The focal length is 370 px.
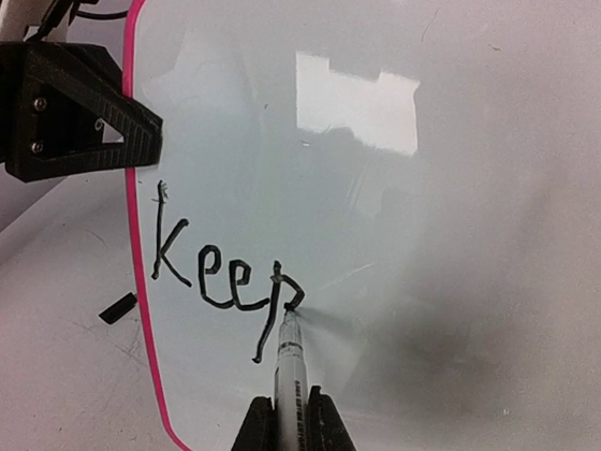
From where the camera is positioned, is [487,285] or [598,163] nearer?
[598,163]

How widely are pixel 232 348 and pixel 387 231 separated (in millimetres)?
92

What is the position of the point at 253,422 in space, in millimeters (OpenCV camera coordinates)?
(-10, 45, 75)

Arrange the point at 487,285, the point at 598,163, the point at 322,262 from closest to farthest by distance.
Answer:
the point at 598,163, the point at 487,285, the point at 322,262

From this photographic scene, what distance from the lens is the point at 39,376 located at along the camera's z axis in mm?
288

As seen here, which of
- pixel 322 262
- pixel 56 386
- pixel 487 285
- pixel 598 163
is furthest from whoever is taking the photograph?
pixel 56 386

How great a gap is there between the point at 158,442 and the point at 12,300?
0.947ft

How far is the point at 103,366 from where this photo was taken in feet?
0.966

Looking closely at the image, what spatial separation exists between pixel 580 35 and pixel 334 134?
0.282 feet

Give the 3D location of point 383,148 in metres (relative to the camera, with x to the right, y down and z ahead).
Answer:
(0.026, -0.024, 0.112)

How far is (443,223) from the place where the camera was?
0.367 feet

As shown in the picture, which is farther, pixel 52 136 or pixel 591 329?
pixel 52 136

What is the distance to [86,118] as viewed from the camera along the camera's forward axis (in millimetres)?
161

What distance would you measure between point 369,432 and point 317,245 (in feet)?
0.303

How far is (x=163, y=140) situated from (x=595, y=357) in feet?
0.624

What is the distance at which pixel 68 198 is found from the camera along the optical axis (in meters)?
0.501

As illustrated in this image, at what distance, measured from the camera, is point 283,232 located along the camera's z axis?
0.134m

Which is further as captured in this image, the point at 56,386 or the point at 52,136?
the point at 56,386

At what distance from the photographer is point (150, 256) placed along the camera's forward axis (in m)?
0.164

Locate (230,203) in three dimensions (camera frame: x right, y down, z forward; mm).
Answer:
(-27, -8, 139)

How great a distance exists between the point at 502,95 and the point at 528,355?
0.299ft

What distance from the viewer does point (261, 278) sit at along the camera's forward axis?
14.4 centimetres

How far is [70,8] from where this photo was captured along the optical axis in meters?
0.141
